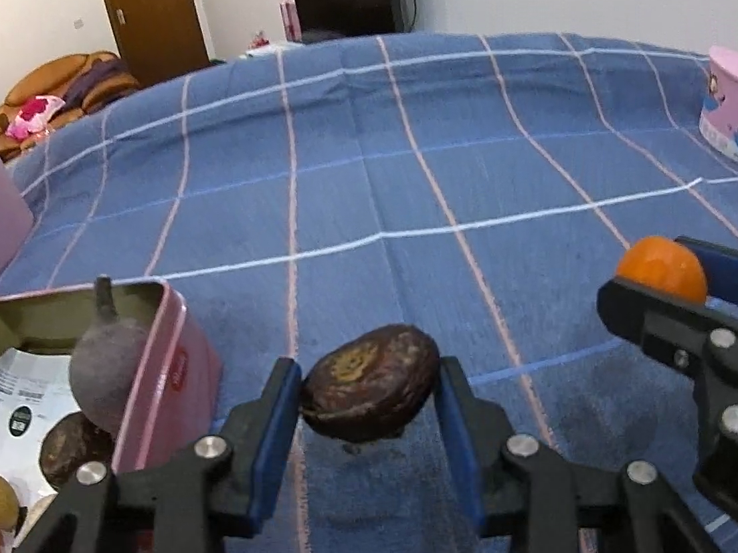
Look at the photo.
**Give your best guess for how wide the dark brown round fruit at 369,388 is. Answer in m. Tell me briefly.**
Roughly 0.040 m.

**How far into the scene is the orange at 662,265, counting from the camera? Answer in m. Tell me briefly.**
Depth: 0.102 m.

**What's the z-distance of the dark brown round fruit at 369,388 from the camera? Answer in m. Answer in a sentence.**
The dark brown round fruit at 369,388 sits about 0.100 m away.

